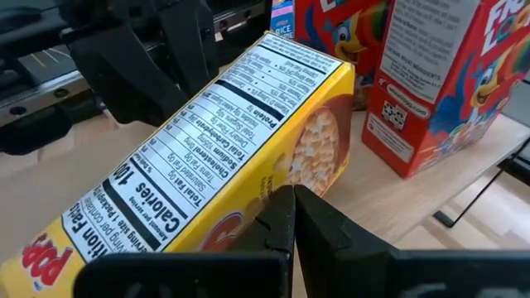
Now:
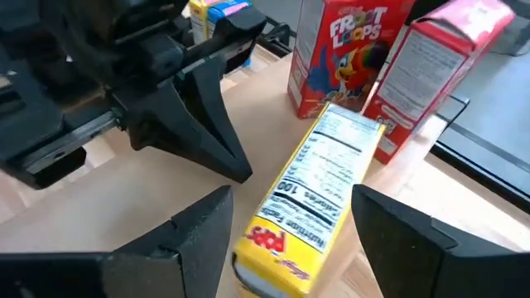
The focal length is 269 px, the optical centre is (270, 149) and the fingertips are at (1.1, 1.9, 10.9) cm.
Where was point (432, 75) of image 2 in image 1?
[444, 18]
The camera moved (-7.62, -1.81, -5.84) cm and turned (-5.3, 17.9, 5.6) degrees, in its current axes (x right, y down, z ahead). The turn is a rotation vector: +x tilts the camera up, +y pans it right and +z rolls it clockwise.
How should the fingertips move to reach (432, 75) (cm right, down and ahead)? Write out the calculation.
Same point in image 1: (444, 18)
Lens distortion: small
Corrected for the turn = (444, 18) rotated by (5.3, -17.9, -5.6) degrees = (335, -6)
Disparity in x = 335 - 432 = -97 px
Pixels from centre = 335 - 270 = 65 px
Depth = (focal length · move right - pixels from centre · move ahead) / disparity = (269 · (-7.62) - 65 · (-5.84)) / (-97) = (-2049.78 - (-379.6)) / (-97) = -1670.18 / (-97) = 17.2 cm
Right of the camera ≈ 10.5 cm
Down from the camera ≈ -4.8 cm
Offset = (right, down, depth) - fingertips = (10.5, -4.8, 17.2) - (1.1, 1.9, 10.9) = (9.4, -6.7, 6.3) cm
Would the fingertips close on that exact spot? no
